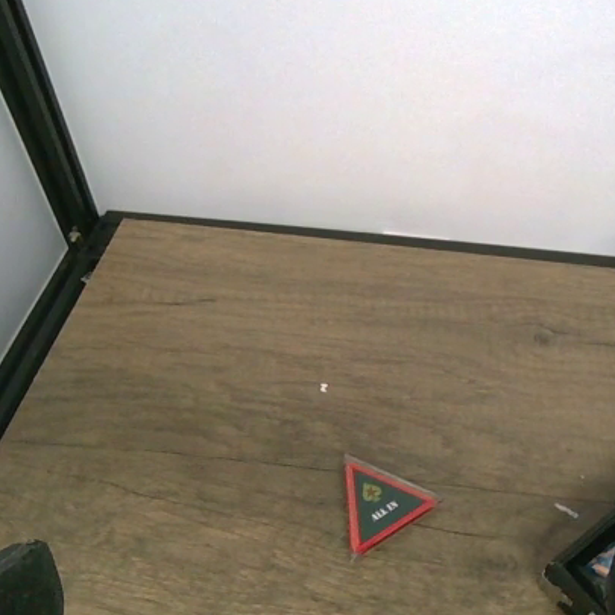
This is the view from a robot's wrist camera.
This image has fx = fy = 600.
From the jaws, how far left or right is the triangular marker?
3.5 centimeters right
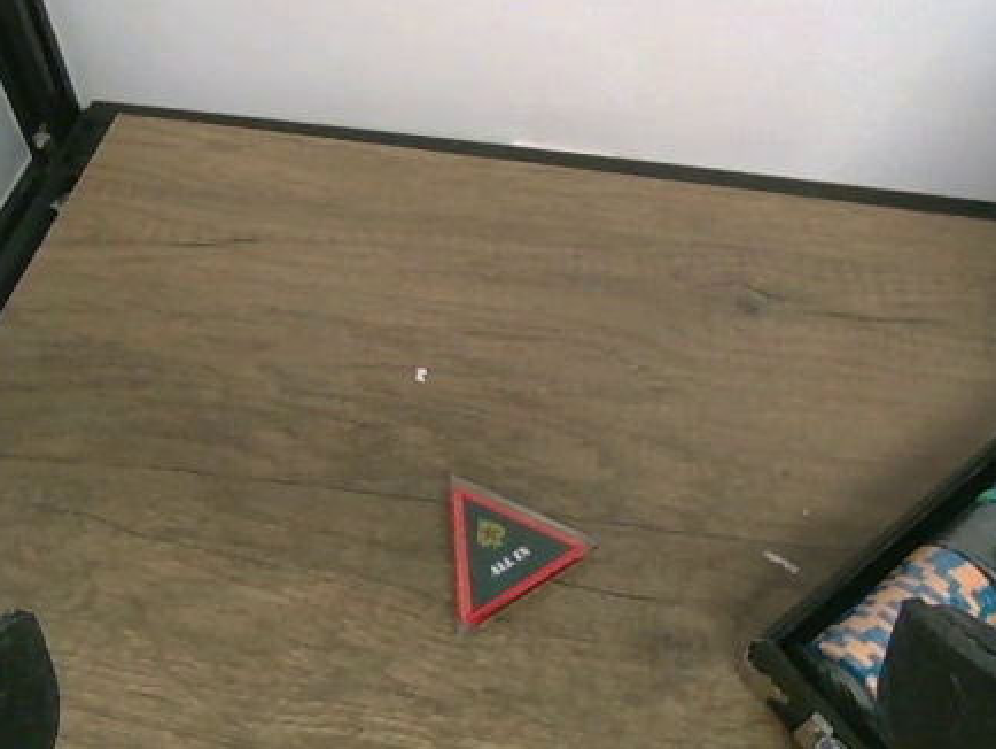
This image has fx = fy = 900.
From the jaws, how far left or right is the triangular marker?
2.0 centimeters right
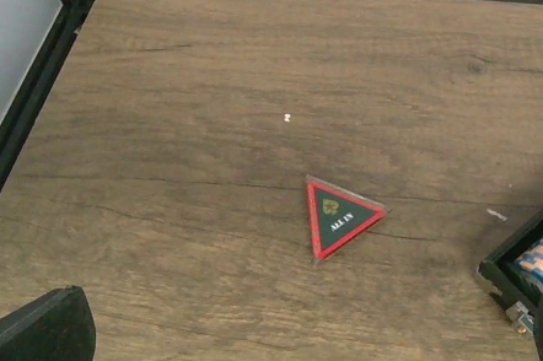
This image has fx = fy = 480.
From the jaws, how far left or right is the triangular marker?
2.0 centimeters right
